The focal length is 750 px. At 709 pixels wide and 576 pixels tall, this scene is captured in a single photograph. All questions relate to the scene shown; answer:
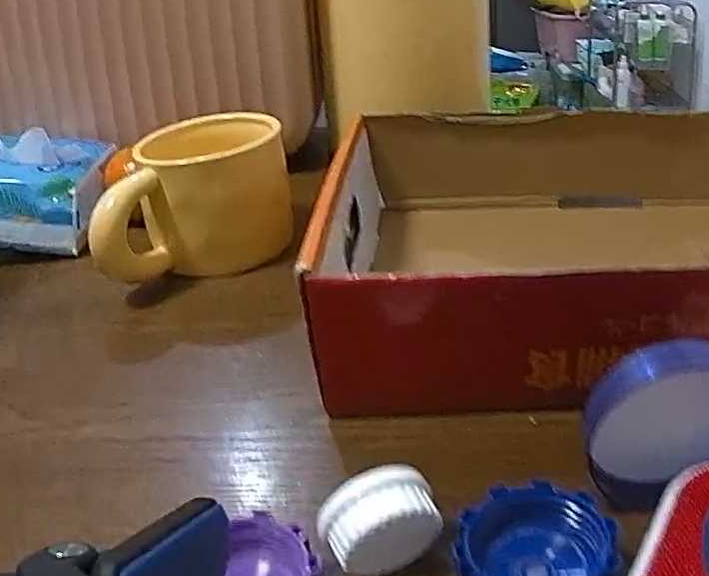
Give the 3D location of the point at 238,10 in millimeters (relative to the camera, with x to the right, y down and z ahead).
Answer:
(-93, -210, 540)

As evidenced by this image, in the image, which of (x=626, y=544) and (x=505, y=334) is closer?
(x=626, y=544)

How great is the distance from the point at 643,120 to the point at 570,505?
1.031ft

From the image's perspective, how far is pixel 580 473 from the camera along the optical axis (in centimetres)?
27.7

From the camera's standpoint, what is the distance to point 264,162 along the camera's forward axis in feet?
1.448

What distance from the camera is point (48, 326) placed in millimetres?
428

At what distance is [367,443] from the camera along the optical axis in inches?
12.17

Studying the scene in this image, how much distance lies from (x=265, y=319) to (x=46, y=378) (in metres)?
0.126

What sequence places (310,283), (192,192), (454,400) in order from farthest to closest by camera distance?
(192,192) > (454,400) > (310,283)

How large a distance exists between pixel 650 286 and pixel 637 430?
0.205ft

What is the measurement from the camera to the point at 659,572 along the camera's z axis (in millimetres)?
194

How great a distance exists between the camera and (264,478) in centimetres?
29.6

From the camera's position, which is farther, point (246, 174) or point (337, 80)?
point (337, 80)

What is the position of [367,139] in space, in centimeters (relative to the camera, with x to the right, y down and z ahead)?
(0.8, -9.8, 48.9)

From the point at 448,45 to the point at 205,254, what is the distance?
25.9 centimetres

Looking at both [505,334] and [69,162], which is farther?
[69,162]

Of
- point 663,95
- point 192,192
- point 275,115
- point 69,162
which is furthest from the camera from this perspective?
point 663,95

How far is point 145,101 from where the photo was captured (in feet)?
1.881

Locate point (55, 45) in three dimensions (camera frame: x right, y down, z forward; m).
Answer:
(-0.246, -0.195, 0.549)

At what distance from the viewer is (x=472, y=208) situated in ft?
1.648

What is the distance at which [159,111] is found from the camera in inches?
22.73

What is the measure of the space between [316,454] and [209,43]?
1.206 feet

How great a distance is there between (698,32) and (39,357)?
208.9 centimetres
